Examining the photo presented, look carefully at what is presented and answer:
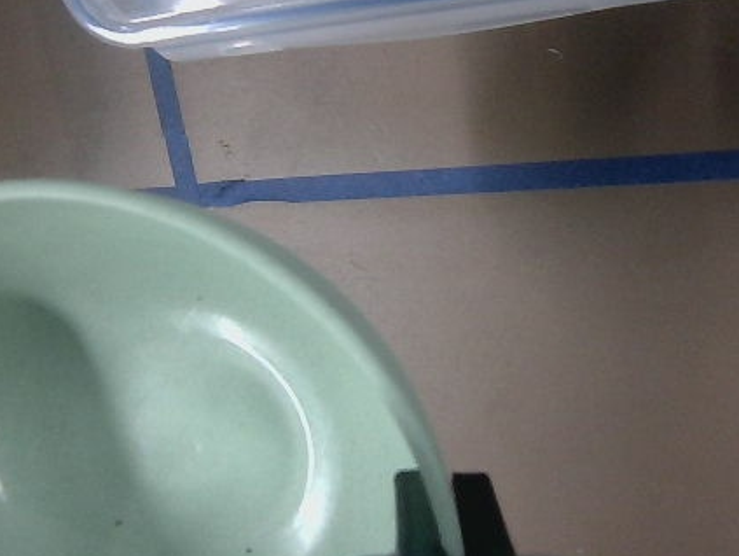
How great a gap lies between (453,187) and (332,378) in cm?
13.2

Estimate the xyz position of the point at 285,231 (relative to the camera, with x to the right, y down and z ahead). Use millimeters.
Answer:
(-33, -18, 320)

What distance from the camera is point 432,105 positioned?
284mm

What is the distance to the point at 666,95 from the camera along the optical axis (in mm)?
260

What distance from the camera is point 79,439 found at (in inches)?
7.82

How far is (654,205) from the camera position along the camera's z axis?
0.896ft

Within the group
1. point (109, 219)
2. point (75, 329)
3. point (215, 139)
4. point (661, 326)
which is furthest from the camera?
point (215, 139)

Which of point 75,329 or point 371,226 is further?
point 371,226

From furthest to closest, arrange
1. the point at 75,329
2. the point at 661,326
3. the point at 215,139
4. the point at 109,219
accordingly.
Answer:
the point at 215,139, the point at 661,326, the point at 75,329, the point at 109,219

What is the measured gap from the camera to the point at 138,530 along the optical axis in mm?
201

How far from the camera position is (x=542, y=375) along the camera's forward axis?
1.009ft

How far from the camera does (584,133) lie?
27.1 centimetres

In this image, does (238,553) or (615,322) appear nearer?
(238,553)

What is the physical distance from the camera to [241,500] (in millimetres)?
199

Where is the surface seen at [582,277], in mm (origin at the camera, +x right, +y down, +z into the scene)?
(76, 0, 289)

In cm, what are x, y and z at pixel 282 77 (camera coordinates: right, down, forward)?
(-3.2, -7.4, 29.7)

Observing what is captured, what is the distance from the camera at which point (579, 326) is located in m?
0.296

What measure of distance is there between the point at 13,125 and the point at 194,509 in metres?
0.213

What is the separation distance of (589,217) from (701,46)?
6.6 cm

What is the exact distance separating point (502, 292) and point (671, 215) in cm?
6.6

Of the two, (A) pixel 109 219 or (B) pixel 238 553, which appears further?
(B) pixel 238 553

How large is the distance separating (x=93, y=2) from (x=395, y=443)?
0.148 m

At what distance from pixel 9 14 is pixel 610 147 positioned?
0.239 meters
